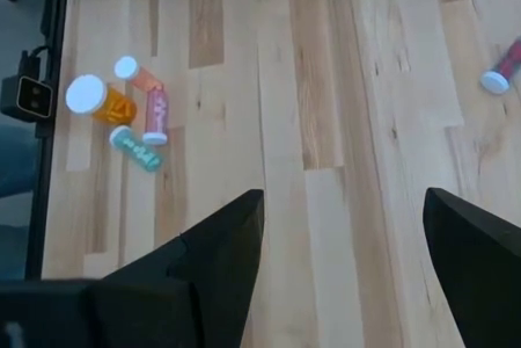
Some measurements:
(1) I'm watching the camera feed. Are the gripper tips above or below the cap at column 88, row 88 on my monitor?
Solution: below
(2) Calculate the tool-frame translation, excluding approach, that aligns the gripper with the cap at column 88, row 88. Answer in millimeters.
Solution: left 251 mm, then down 32 mm
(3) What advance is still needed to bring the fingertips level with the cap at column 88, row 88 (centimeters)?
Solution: ~30.1 cm
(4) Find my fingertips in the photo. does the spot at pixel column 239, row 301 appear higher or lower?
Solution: lower
